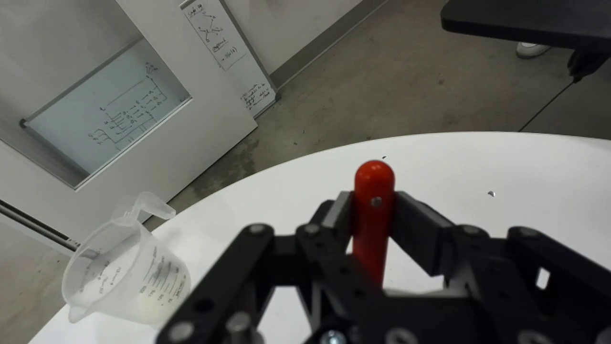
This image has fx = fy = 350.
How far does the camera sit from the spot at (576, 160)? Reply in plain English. The camera is 28.4 cm from the spot at (576, 160).
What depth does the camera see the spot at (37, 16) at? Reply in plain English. Roughly 115.9 cm.
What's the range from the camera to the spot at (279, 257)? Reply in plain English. About 11.7 cm from the camera.
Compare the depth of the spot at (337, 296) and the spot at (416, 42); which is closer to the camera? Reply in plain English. That would be the spot at (337, 296).
